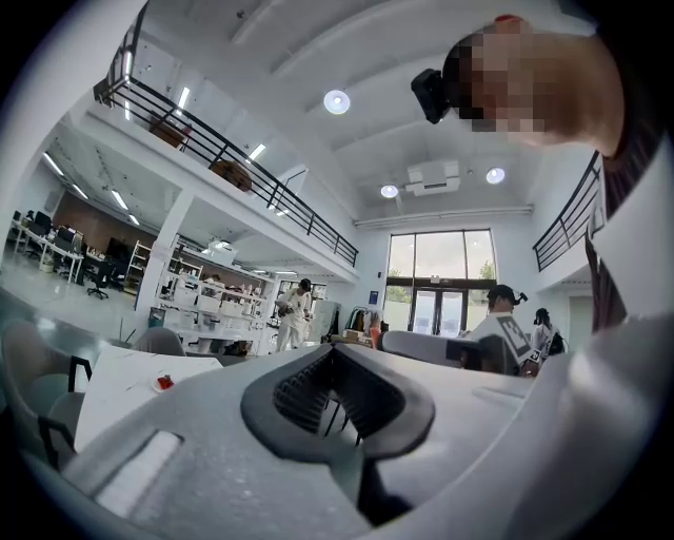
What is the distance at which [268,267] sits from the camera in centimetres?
628.0

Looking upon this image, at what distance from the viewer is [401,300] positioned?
4.978 meters

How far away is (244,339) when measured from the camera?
8.566 ft

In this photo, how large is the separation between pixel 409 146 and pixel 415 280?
4110 millimetres

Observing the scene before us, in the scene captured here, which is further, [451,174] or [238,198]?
[451,174]

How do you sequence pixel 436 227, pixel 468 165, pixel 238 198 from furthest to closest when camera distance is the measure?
1. pixel 436 227
2. pixel 468 165
3. pixel 238 198

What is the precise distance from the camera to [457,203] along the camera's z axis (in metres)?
4.395

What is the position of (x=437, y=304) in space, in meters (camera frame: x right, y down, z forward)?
(3.166, 1.125, 4.373)

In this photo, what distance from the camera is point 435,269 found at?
4.710 m

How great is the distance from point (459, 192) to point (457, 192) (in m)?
0.076

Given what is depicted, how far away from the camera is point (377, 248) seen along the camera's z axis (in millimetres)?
5858

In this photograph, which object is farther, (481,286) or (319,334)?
(319,334)

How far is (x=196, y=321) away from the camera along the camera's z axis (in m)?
2.527

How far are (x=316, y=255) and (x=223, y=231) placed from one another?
2608 mm

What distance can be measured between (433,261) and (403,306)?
71.33 inches

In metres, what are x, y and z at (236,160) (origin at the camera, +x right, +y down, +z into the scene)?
(-1.952, -2.122, 2.505)

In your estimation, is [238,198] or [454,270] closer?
[238,198]

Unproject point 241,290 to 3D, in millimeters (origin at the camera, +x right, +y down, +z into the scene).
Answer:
(-1750, 425, 2725)

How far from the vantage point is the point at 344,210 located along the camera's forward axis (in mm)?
5689

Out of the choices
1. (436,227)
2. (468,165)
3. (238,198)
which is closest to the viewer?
(238,198)

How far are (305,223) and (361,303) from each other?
3264 mm

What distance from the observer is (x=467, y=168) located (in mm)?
3520

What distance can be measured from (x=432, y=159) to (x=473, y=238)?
9.484 feet
